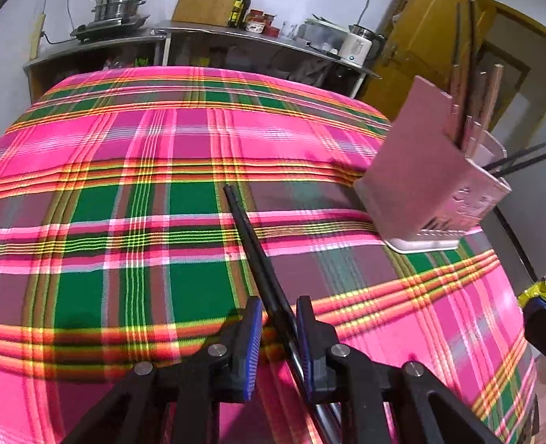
deeper object, point (x=150, y=177) vs point (x=426, y=363): Point (x=150, y=177)
nearest to cam (point (x=190, y=216)|point (x=409, y=53)): Point (x=190, y=216)
depth reading for point (x=454, y=261): 8.9 in
point (x=79, y=218) depth (from camera): 5.3 in
sensor-to-point (x=384, y=372) distance: 2.6 in
Euclidean point (x=409, y=53)–point (x=190, y=216): 65.4 in
